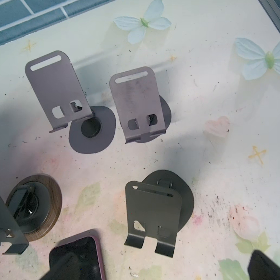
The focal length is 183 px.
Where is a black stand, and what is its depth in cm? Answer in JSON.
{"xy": [158, 212], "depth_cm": 19.4}
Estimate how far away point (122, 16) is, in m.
0.380
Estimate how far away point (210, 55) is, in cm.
32.2
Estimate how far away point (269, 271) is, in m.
0.078
